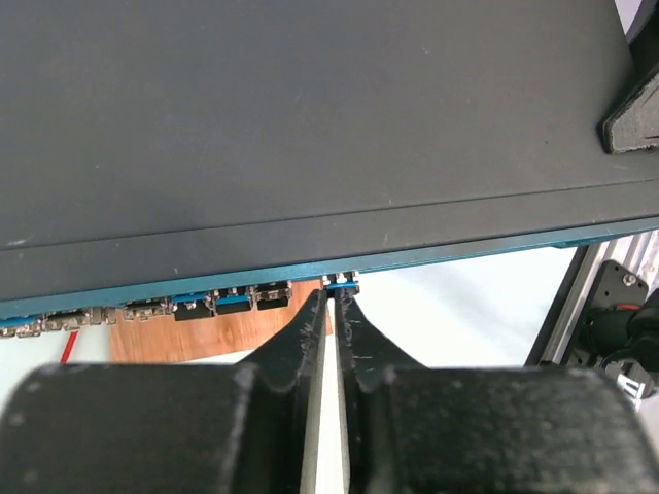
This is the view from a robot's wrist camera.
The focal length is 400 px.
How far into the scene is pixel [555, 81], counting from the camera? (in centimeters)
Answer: 16.5
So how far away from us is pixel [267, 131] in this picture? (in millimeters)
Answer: 141
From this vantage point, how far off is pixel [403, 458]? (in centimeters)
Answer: 3.5
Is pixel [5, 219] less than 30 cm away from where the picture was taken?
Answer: Yes.
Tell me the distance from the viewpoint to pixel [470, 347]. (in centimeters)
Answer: 47.0
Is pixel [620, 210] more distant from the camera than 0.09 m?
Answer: Yes.
